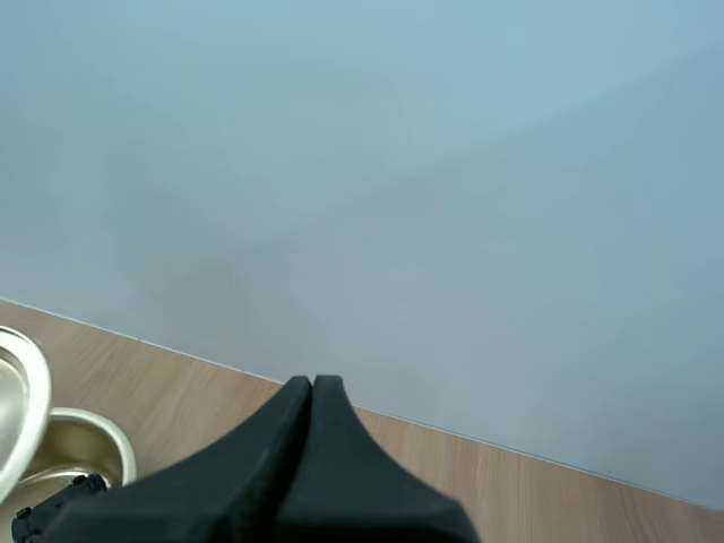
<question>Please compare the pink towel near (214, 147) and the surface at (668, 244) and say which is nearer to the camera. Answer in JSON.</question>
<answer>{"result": null}</answer>
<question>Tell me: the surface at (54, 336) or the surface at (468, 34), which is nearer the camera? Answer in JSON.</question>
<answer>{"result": "surface at (468, 34)"}</answer>
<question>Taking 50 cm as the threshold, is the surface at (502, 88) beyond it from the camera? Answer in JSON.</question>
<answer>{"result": false}</answer>
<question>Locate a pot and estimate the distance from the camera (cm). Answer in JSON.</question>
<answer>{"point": [84, 453], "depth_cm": 37.7}</answer>
